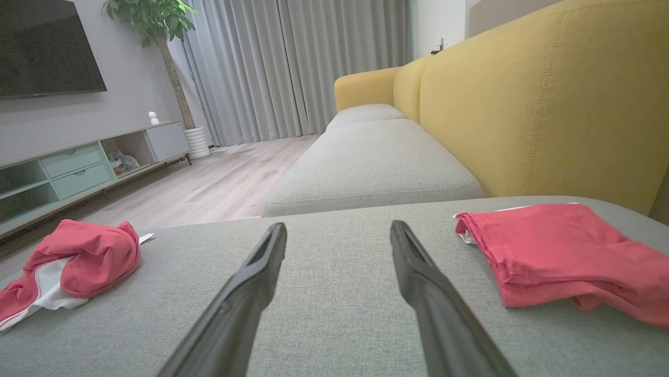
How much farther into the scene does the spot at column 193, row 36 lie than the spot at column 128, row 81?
~72.9 centimeters
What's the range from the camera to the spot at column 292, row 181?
~70.8 centimeters
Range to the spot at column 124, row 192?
~224.8 centimeters
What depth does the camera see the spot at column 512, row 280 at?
~20.6 centimeters
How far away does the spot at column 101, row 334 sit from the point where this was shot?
~25.3 centimeters
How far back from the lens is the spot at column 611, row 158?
~46.9 centimeters
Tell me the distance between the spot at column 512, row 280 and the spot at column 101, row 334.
~39.0 centimeters
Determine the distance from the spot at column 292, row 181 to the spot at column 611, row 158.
~68.9 centimeters
